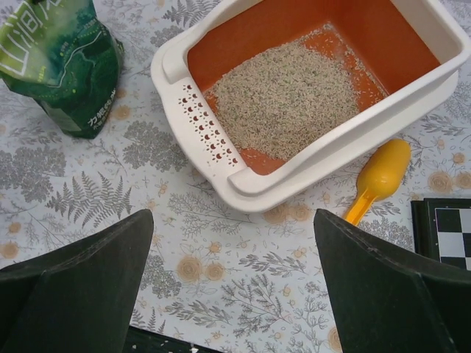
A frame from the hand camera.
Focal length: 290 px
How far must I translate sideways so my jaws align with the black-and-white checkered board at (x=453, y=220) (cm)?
33.0 cm right
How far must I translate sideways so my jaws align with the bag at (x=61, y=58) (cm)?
24.9 cm left
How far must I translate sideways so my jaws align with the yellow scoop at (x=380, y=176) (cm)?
22.7 cm right
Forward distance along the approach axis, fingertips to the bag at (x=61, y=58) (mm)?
roughly 313 mm
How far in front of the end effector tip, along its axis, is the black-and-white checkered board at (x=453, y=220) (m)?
roughly 0.150 m
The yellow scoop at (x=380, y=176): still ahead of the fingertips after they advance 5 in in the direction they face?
yes
